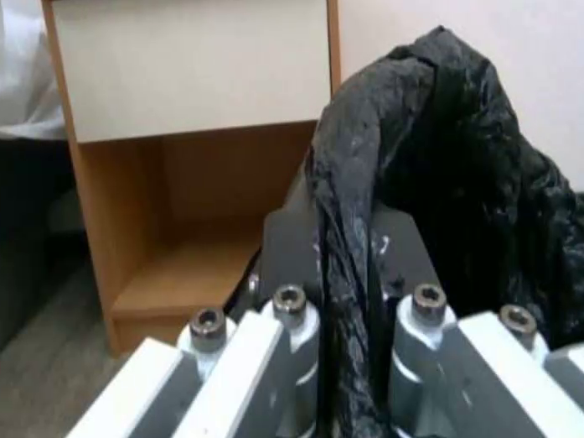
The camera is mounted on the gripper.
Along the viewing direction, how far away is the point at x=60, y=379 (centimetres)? 64.1 cm
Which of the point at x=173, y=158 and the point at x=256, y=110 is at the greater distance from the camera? The point at x=173, y=158
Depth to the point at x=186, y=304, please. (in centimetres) 64.7 cm
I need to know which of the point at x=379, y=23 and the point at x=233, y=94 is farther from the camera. The point at x=379, y=23
